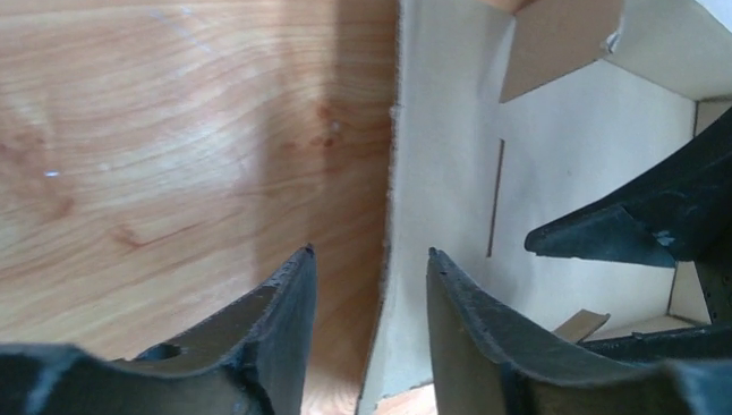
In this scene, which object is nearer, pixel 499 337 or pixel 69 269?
pixel 499 337

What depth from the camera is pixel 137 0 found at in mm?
138

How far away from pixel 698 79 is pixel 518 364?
358mm

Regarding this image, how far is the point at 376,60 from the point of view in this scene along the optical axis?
19.2 centimetres

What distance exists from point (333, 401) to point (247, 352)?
138mm

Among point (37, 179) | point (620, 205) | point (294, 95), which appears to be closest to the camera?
point (37, 179)

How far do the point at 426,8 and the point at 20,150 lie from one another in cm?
15.5

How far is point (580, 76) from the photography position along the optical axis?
11.17 inches

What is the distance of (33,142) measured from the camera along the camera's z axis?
128mm

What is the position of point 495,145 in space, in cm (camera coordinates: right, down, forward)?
(6.5, -3.1, 24.3)

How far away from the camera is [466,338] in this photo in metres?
0.087

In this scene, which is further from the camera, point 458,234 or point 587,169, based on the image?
point 587,169

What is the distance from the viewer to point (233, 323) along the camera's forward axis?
8.9 cm

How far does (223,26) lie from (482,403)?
5.25 inches

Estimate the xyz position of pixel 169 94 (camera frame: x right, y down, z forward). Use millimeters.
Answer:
(-59, -34, 147)

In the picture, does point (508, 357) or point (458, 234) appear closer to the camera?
point (508, 357)

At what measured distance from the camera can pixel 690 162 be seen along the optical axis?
0.183m

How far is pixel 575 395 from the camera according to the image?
0.043 m

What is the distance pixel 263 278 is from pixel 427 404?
11.5cm

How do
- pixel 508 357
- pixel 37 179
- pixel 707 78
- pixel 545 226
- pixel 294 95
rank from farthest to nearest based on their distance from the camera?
pixel 707 78
pixel 545 226
pixel 294 95
pixel 37 179
pixel 508 357

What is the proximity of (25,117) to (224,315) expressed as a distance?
0.269ft

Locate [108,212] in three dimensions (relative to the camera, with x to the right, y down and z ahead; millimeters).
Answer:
(-74, 1, 141)

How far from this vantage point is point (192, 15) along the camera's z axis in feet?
0.486
